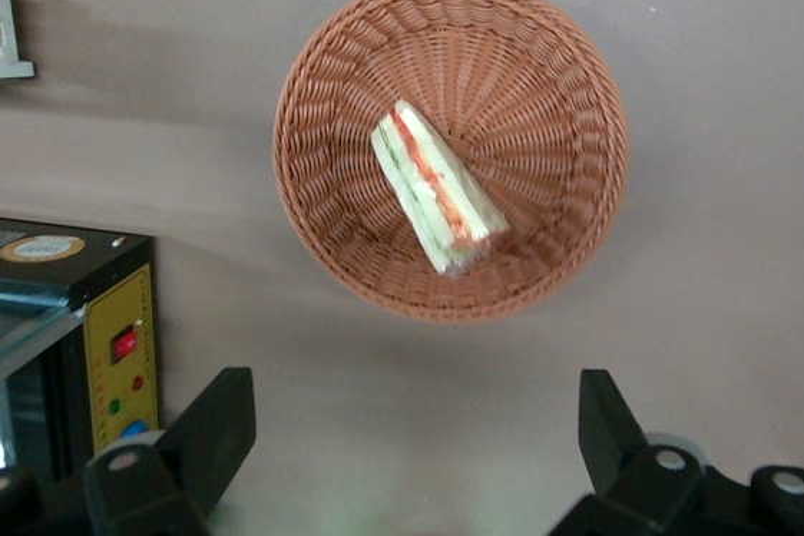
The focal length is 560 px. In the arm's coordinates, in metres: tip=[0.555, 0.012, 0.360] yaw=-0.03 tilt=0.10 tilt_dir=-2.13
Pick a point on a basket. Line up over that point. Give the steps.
Basket: pixel (317, 63)
Going straight down, the gripper lands at: (461, 179)
Offset right in the image ~ -0.116 m
Offset up in the image ~ 0.088 m
Image right, in the arm's axes = (cos(yaw), sin(yaw)) = (cos(-0.03), sin(-0.03)) = (1.000, -0.030)
Image up, in the arm's axes = (-sin(yaw), cos(yaw)) = (0.030, 1.000)
Move = offset right * image right + offset up * image up = -0.116 * (1.000, -0.030) + 0.088 * (0.030, 1.000) = (-0.113, 0.091) m
New position = tip + move = (0.555, 0.012) + (-0.113, 0.091) = (0.442, 0.103) m
Length of the move = sqrt((-0.113)**2 + 0.091**2) = 0.145 m
Lined up before the move (within 0.02 m)? 0.145 >= 0.02, so no
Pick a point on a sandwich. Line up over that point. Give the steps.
Sandwich: pixel (437, 191)
Going straight down, the gripper lands at: (461, 179)
Offset right in the image ~ -0.018 m
Offset up in the image ~ -0.008 m
Image right, in the arm's axes = (cos(yaw), sin(yaw)) = (cos(-0.03), sin(-0.03)) = (1.000, -0.030)
Image up, in the arm's axes = (-sin(yaw), cos(yaw)) = (0.030, 1.000)
Move = offset right * image right + offset up * image up = -0.018 * (1.000, -0.030) + (-0.008) * (0.030, 1.000) = (-0.018, -0.007) m
New position = tip + move = (0.555, 0.012) + (-0.018, -0.007) = (0.537, 0.005) m
Length of the move = sqrt((-0.018)**2 + (-0.007)**2) = 0.019 m
Lined up before the move (within 0.02 m)? 0.019 < 0.02, so yes
